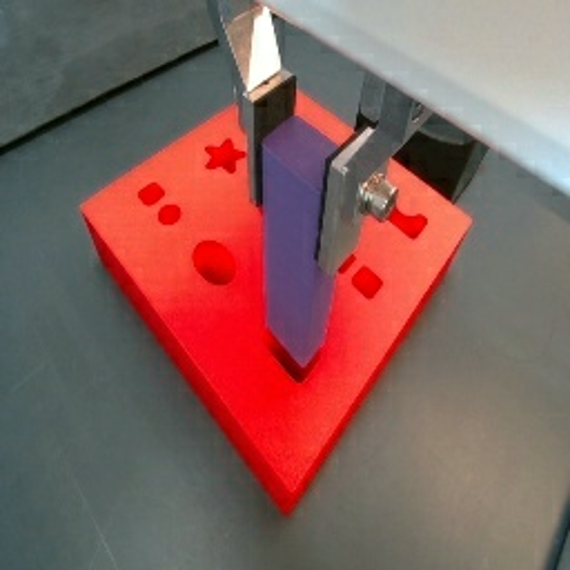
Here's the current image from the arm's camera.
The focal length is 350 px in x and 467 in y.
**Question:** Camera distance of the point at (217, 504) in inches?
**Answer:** Roughly 8.8 inches

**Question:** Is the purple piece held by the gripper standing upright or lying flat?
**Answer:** The purple piece is standing upright.

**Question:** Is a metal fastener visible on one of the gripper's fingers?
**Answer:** Yes, a metal fastener is visible on the right-hand finger.

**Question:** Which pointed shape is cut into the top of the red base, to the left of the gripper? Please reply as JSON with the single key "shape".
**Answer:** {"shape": "star"}

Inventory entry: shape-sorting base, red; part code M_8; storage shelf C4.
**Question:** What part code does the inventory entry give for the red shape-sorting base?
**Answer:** Part code M_8

